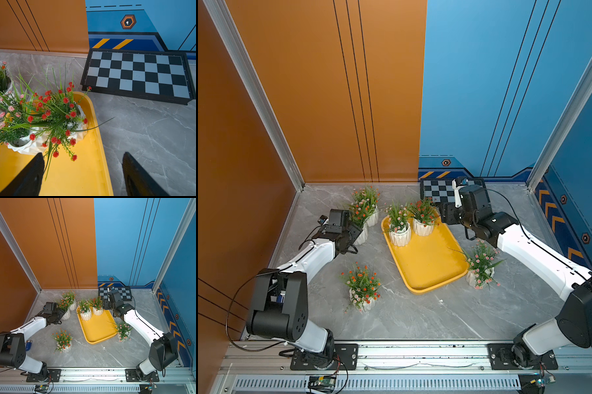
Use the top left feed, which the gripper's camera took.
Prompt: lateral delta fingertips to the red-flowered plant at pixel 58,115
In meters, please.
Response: Maybe 0.046 m left.

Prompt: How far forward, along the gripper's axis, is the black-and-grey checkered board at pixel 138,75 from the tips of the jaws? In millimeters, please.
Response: The black-and-grey checkered board at pixel 138,75: 272 mm.

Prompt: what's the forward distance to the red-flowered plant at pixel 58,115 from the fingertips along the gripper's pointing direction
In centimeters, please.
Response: Looks like 10.1 cm.

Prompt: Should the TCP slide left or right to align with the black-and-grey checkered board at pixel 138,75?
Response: For the black-and-grey checkered board at pixel 138,75, it's right.

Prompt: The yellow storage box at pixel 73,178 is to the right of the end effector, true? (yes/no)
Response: no

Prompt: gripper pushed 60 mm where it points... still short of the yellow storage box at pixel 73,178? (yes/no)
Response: yes

